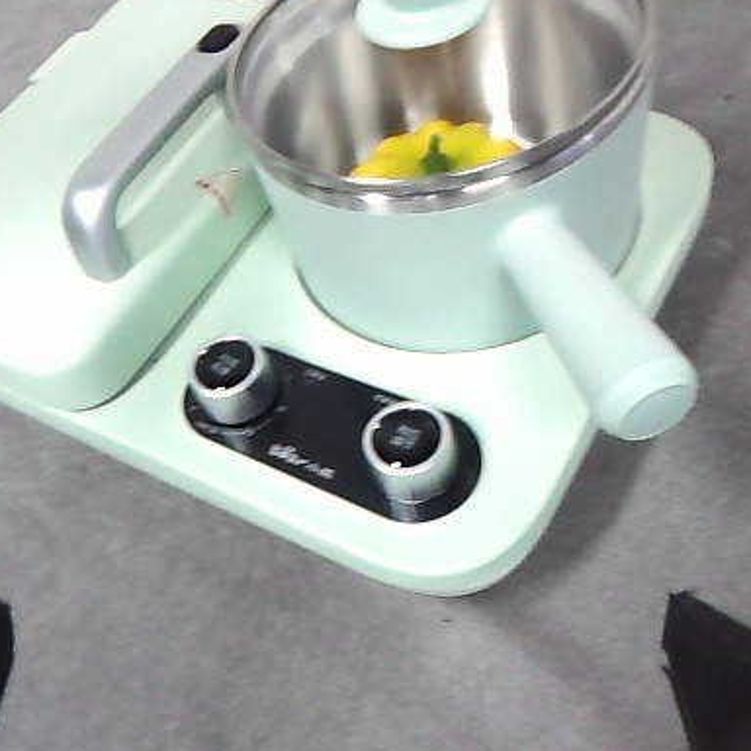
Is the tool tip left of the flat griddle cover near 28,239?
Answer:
no
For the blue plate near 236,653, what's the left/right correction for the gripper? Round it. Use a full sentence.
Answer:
This image doesn't seem to have a blue plate in it.
